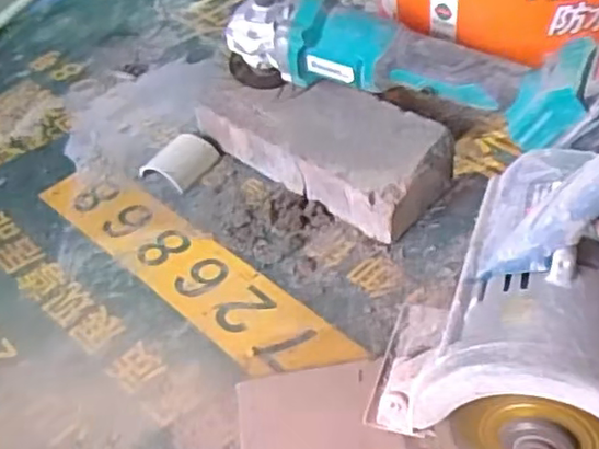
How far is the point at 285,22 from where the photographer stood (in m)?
0.563

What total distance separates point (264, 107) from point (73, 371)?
267 millimetres

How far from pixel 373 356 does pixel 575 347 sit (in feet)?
0.642

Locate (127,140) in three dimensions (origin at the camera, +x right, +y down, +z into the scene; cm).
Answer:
(-16.2, -7.9, 68.7)

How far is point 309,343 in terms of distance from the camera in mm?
501

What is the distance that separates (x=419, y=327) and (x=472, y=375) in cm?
11.8

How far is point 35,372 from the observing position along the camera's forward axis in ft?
1.664

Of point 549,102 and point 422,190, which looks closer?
point 549,102

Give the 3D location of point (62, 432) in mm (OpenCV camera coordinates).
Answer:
(-154, 135, 474)

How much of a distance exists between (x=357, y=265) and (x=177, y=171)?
182 mm

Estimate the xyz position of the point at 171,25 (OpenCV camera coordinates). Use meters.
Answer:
(-0.146, -0.226, 0.824)

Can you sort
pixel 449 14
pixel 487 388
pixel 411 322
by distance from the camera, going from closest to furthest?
1. pixel 487 388
2. pixel 411 322
3. pixel 449 14

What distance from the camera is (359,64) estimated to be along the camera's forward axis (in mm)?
563

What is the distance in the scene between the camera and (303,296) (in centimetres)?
53.3

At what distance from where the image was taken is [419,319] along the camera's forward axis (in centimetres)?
43.9

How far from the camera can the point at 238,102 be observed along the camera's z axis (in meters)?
0.630

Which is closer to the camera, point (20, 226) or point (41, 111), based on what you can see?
point (20, 226)

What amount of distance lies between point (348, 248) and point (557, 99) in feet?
0.629

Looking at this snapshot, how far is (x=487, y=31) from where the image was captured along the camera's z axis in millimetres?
613

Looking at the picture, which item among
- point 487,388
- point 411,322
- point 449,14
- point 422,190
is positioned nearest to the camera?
point 487,388

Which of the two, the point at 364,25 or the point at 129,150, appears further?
the point at 129,150

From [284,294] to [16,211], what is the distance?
9.98 inches

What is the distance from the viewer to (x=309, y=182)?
583 millimetres
